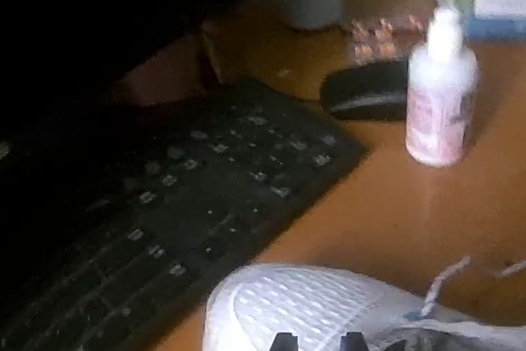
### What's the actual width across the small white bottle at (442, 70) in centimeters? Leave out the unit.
4.3

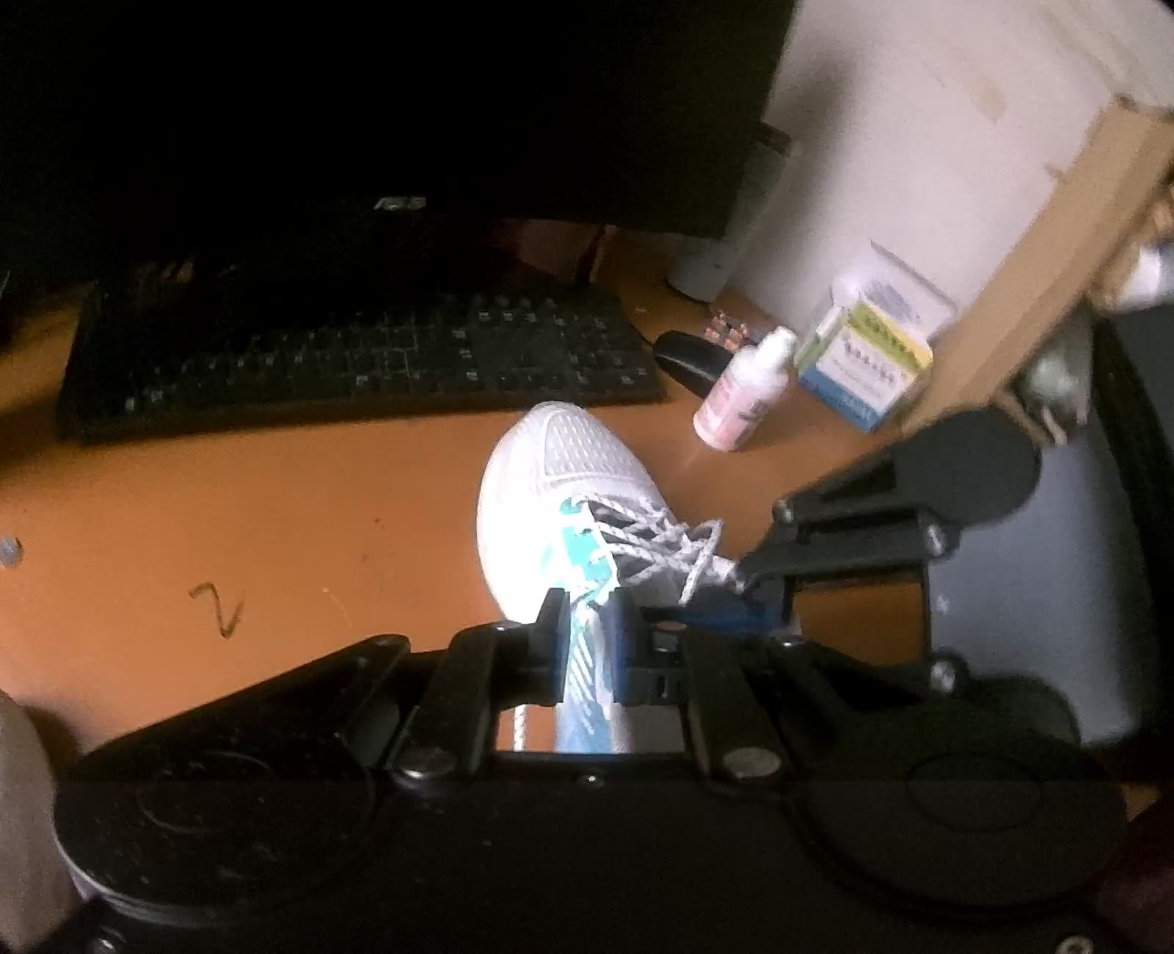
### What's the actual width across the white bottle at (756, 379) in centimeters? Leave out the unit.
4.2

